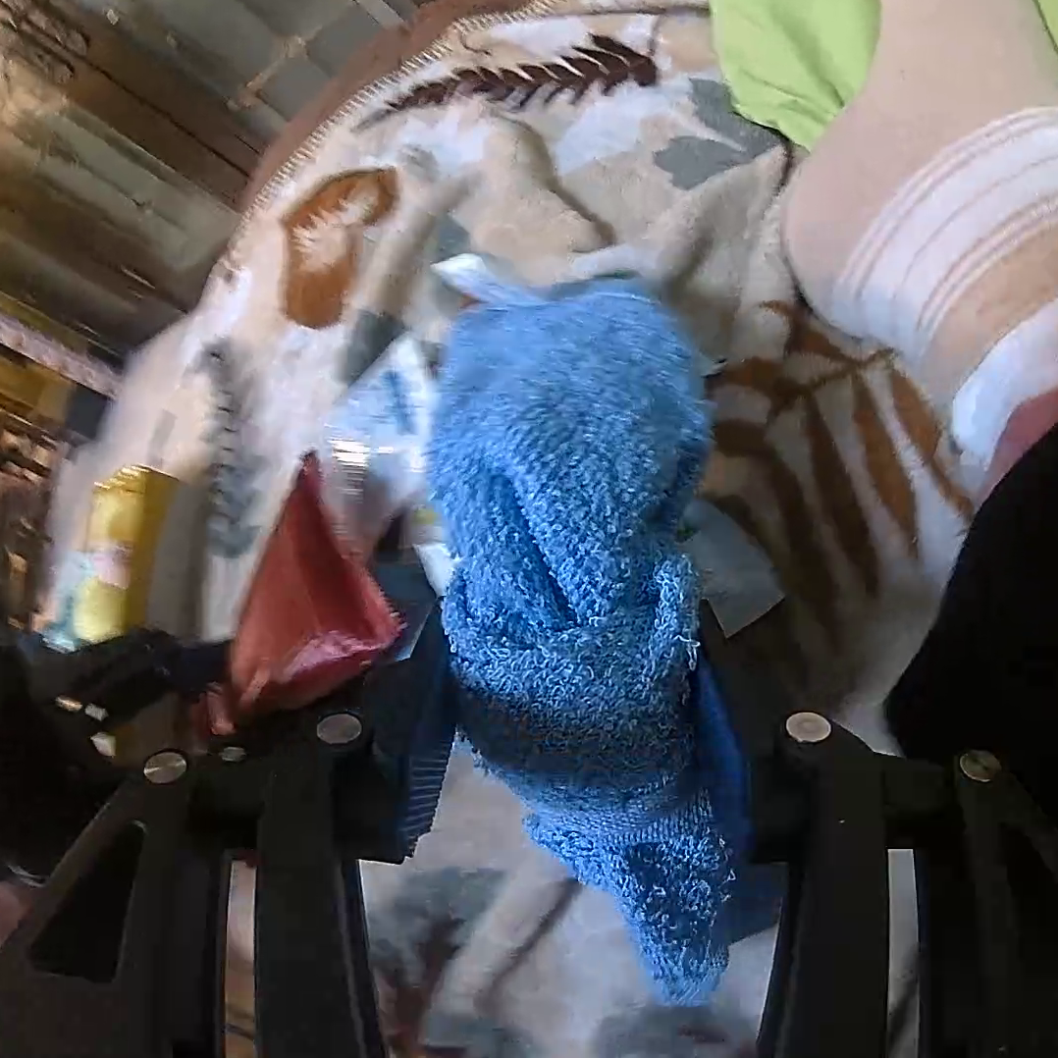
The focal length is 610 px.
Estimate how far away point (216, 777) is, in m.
0.065
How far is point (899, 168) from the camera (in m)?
0.127
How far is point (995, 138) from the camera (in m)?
0.102
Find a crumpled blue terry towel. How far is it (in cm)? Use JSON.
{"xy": [572, 529], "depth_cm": 9.6}
